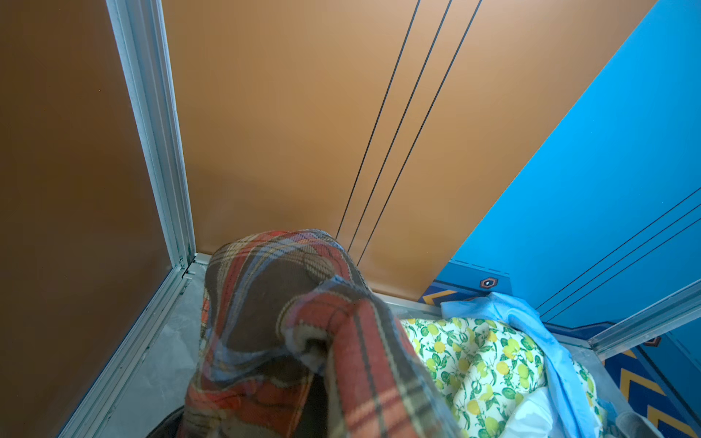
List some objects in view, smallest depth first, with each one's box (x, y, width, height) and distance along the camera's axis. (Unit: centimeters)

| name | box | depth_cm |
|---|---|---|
| light blue cloth | [441, 292, 157, 146] | 46.9 |
| lemon print fabric | [401, 318, 202, 120] | 47.3 |

